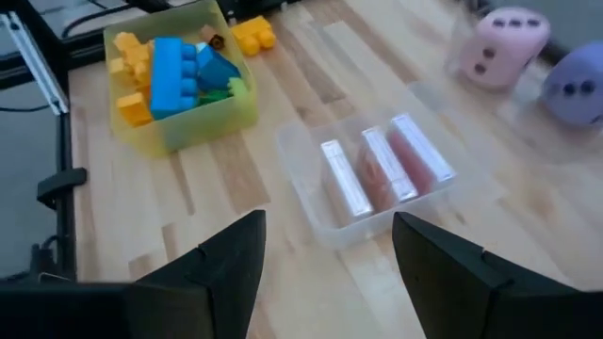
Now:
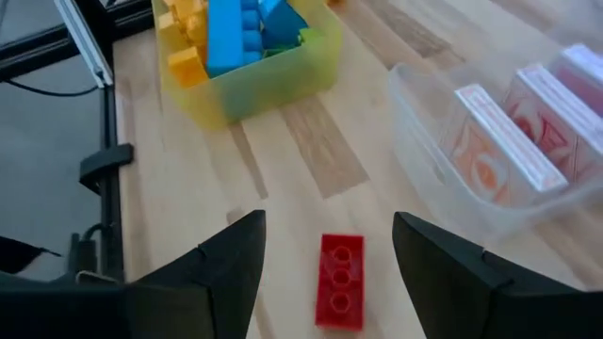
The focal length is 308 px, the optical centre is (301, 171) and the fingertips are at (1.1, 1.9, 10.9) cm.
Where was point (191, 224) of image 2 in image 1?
[134, 235]
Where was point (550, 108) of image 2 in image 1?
[376, 159]
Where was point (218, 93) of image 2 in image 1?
[159, 132]
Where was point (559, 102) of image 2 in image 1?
[381, 155]
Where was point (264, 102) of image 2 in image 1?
[197, 137]
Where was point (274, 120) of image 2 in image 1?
[204, 151]
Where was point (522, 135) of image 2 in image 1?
[354, 177]
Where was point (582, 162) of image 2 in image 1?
[390, 196]
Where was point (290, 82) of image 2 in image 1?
[219, 123]
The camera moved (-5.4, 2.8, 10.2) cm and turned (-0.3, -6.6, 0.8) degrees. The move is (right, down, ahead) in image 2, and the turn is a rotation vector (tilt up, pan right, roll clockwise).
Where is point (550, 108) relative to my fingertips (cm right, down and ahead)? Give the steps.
Same point in image 1: (376, 159)
Lens distortion: small
Without the rotation = (376, 159) rotated by (0.3, 6.6, -0.8) degrees = (415, 156)
Shift in x = 415 - 550 = -135 px
Pixels from centre = 415 - 301 = 114 px
Depth = (focal length * move right - pixels from centre * move ahead) / shift = (308 * (-5.4) - 114 * 10.2) / (-135) = (-1663.2 - 1162.8) / (-135) = -2826 / (-135) = 20.9 cm
Right of the camera: about 17.1 cm
Down from the camera: about -4.3 cm
From the fingertips = (right, down, depth) - fingertips = (17.1, -4.3, 20.9) - (1.1, 1.9, 10.9) = (16.0, -6.2, 10.0) cm
Between the fingers? no
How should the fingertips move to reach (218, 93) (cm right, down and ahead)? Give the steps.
Same point in image 1: (159, 132)
Lens distortion: small
Without the rotation = (159, 132) rotated by (0.3, 6.6, -0.8) degrees = (199, 134)
Shift in y = 134 - 93 = 41 px
Pixels from centre = 134 - 171 = -37 px
Depth = (focal length * move down - pixels from centre * move ahead) / shift = (308 * 2.8 - (-37) * 10.2) / 41 = (862.4 - (-377.4)) / 41 = 1239.8 / 41 = 30.2 cm
Right of the camera = (x - centre x) * depth / focal length = (218 - 301) * 30.2 / 308 = -8.1 cm
Down from the camera = (y - centre y) * depth / focal length = (93 - 171) * 30.2 / 308 = -7.6 cm
From the fingertips = (right, down, depth) - fingertips = (-8.1, -7.6, 30.2) - (1.1, 1.9, 10.9) = (-9.2, -9.5, 19.3) cm
Between the fingers? no
